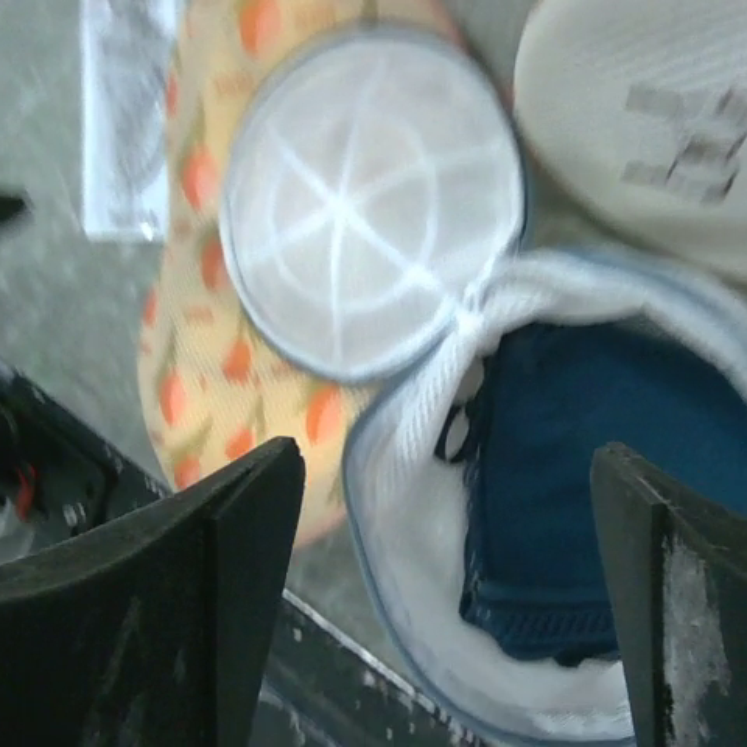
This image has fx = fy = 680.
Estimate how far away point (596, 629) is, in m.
0.275
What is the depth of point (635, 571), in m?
0.108
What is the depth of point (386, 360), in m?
0.299
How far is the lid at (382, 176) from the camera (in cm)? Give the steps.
Real span ≈ 15.8 cm
Opposite edges: (256, 325), (477, 66)
Span in pixels = √((477 − 256)² + (325 − 66)²) = 340 px
Distance = focal length × real span / span in pixels = 680 × 15.8 / 340 = 31.6 cm
